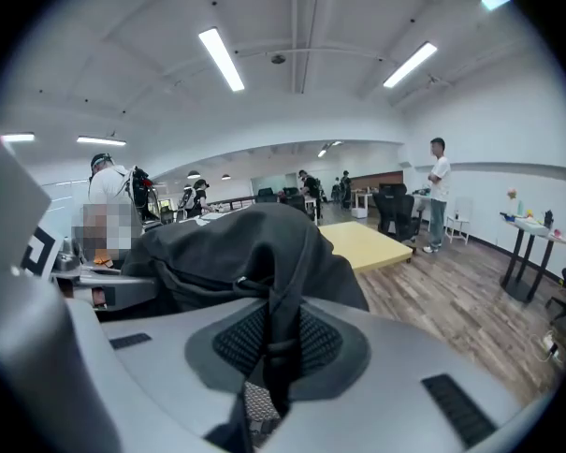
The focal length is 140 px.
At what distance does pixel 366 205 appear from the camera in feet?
13.806

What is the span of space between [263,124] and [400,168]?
13.496 ft

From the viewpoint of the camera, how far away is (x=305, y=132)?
284.1 centimetres

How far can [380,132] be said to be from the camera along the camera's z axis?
108.59 inches

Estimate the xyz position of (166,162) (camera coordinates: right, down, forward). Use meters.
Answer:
(-3.094, -1.701, 2.933)

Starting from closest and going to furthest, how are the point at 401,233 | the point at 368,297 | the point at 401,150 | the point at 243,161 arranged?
the point at 368,297 < the point at 401,233 < the point at 401,150 < the point at 243,161

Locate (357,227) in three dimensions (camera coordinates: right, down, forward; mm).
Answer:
(566, 11, 989)

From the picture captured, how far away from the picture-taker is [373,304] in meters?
1.083

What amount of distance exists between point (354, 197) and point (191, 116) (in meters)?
5.873

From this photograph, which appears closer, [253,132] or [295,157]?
[253,132]

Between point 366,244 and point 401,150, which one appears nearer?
point 366,244

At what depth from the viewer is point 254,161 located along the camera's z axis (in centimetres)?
489.8

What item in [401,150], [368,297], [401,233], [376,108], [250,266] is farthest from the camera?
[401,150]

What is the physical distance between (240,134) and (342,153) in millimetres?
4028

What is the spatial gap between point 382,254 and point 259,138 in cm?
329.4

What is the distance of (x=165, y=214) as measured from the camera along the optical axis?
9.487 ft

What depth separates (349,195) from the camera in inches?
203.00

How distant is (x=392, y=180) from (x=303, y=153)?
328.4 cm

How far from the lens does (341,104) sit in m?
2.611

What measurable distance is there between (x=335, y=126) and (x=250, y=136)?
2005mm

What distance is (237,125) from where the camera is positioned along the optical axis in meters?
2.770

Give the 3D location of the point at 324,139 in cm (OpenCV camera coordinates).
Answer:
(95.1, -200.7, 288.3)

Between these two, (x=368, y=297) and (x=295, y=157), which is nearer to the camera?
(x=368, y=297)
